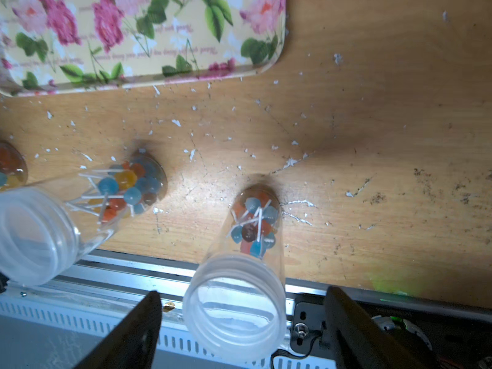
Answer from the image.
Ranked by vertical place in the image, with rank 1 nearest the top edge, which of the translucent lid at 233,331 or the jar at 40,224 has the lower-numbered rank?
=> The jar
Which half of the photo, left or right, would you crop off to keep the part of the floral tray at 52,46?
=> Right
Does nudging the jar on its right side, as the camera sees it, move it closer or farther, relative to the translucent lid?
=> Farther
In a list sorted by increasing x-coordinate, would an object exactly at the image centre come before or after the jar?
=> After
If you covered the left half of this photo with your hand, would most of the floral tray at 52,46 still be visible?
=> No
